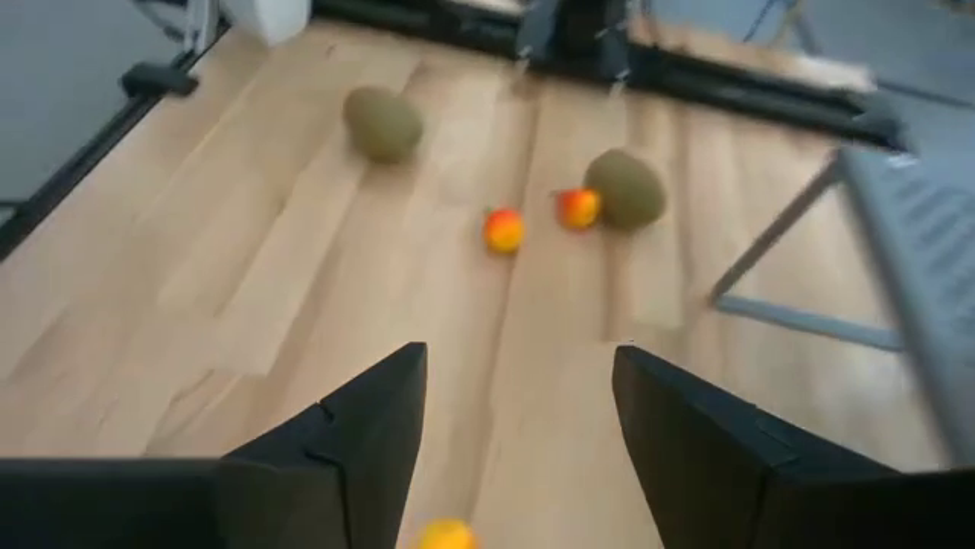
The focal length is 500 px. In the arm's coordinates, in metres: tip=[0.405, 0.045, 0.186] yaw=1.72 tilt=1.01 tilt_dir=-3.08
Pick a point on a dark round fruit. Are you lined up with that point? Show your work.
Dark round fruit: at (384, 122)
Spot straight below the gripper: (456, 528)
Gap right in the picture: about -0.072 m
Gap up in the picture: about 0.294 m
Picture right, in the arm's axes = (cos(yaw), sin(yaw)) = (cos(1.72), sin(1.72)) = (-0.149, 0.989)
Picture up, in the arm's axes = (-sin(yaw), cos(yaw)) = (-0.989, -0.149)
Move = gap right * picture right + gap up * picture up = -0.072 * (-0.149, 0.989) + 0.294 * (-0.989, -0.149) = (-0.280, -0.115) m
Goal = tip + move = (0.405, 0.045) + (-0.280, -0.115) = (0.125, -0.070) m
Distance to move = sqrt((-0.280)^2 + (-0.115)^2) = 0.303 m
Lined up (within 0.02 m)? 0.303 >= 0.02, so no
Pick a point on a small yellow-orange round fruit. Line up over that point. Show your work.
Small yellow-orange round fruit: at (503, 223)
Spot straight below the gripper: (456, 528)
Gap right in the picture: about 0.028 m
Gap up in the picture: about 0.210 m
Picture right, in the arm's axes = (cos(yaw), sin(yaw)) = (cos(1.72), sin(1.72)) = (-0.149, 0.989)
Picture up, in the arm's axes = (-sin(yaw), cos(yaw)) = (-0.989, -0.149)
Move = gap right * picture right + gap up * picture up = 0.028 * (-0.149, 0.989) + 0.210 * (-0.989, -0.149) = (-0.212, -0.004) m
Goal = tip + move = (0.405, 0.045) + (-0.212, -0.004) = (0.193, 0.041) m
Distance to move = sqrt((-0.212)^2 + (-0.004)^2) = 0.212 m
Lined up before moving (within 0.02 m)? 0.212 >= 0.02, so no
